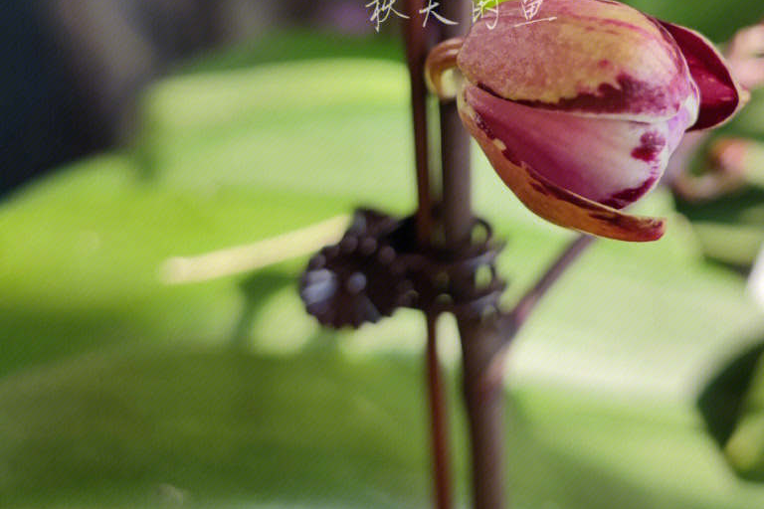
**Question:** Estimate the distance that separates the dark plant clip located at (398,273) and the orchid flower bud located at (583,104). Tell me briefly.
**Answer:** It's about 1.2 inches.

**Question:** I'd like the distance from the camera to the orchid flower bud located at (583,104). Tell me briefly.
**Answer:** Looks like 4.6 inches.

